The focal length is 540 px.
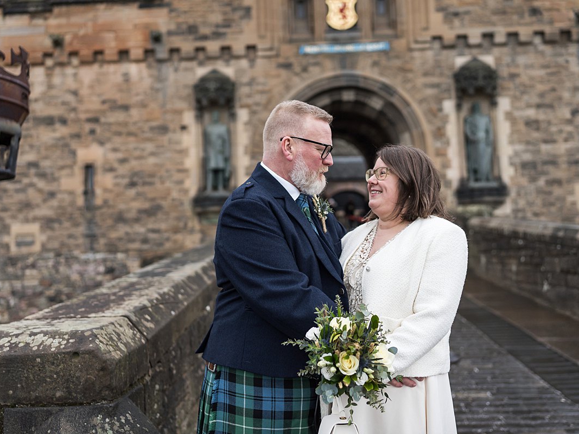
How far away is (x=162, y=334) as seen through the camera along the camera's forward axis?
225 cm

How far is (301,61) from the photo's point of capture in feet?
36.9

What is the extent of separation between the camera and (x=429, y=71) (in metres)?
11.1

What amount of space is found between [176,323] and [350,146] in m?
28.9

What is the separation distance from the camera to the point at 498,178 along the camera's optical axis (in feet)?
35.8

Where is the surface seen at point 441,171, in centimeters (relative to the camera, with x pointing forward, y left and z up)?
(1095, -309, 93)

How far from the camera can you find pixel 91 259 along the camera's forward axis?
37.0 ft

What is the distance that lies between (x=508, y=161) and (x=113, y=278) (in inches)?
332

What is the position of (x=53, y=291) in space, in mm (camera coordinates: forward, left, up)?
(11265, 4914, -1557)

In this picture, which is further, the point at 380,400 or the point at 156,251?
the point at 156,251

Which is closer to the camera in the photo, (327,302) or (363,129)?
(327,302)

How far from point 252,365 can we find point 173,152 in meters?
10.0

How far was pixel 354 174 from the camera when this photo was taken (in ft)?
91.9

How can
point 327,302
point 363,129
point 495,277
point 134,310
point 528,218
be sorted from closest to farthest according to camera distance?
point 327,302, point 134,310, point 495,277, point 528,218, point 363,129

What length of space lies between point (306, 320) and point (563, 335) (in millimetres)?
4236

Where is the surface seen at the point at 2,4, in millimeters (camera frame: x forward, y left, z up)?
(11583, 6156, 4556)

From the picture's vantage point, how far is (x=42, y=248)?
11383 mm

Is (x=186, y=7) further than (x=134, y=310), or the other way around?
(x=186, y=7)

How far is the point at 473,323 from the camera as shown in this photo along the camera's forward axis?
5609 mm

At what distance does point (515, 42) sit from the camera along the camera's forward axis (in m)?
11.1

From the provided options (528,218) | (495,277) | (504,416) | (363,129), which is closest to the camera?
(504,416)

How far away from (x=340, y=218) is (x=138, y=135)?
13.3m

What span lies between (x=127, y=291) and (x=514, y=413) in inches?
93.1
